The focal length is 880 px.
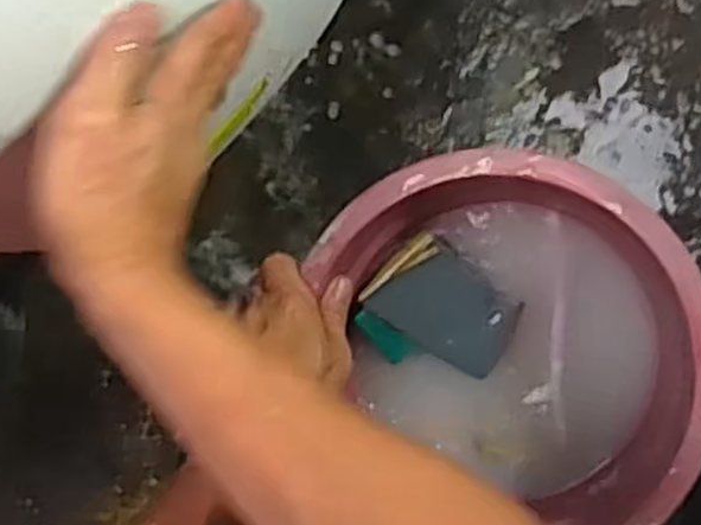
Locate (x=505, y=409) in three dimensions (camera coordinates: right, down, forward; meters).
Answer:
(0.118, 0.111, 0.642)

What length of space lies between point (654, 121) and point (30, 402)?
0.636m

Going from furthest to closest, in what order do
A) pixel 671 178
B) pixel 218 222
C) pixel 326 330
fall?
pixel 218 222 > pixel 671 178 > pixel 326 330

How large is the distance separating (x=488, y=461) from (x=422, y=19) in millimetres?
384

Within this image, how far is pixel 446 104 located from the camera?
0.769m

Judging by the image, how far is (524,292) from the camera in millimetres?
630

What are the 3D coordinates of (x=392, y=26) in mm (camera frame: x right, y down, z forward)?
(41, -203, 780)

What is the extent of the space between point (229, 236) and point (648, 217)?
425 millimetres

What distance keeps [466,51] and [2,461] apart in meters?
0.582

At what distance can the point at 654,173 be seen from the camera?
72.2 centimetres

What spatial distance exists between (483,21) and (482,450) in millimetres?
367

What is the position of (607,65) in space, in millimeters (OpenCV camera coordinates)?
(220, -165, 733)

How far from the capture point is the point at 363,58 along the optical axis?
78.8 cm

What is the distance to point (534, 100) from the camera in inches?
29.36

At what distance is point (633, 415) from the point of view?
640mm

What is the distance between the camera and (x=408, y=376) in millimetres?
645

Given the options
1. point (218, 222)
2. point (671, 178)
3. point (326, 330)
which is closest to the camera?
point (326, 330)

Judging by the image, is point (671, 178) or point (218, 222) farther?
point (218, 222)

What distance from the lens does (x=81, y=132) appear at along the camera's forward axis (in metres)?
0.363

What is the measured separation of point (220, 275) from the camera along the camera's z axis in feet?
2.687
